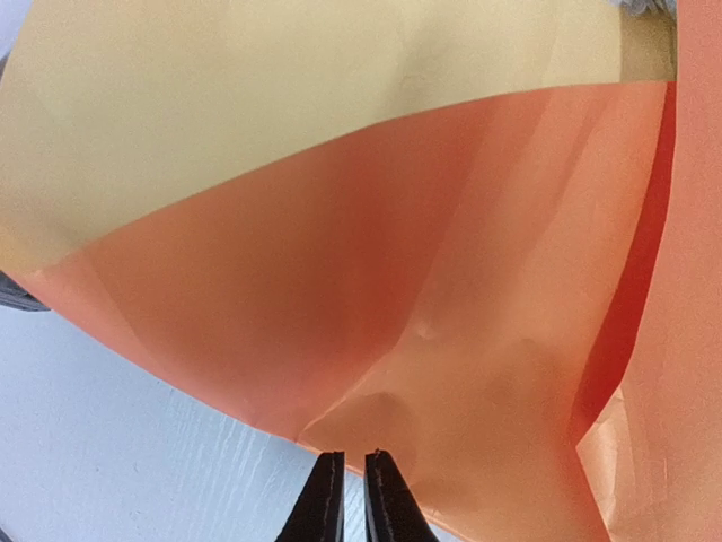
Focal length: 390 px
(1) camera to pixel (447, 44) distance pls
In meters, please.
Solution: About 0.158 meters.
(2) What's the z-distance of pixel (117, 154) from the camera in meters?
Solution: 0.165 meters, roughly.
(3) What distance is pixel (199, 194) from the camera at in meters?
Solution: About 0.159 meters from the camera.
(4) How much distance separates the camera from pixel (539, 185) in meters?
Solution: Looks like 0.145 meters.
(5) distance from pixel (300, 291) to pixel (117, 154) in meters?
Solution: 0.120 meters or so.
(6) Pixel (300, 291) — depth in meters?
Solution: Estimated at 0.147 meters.
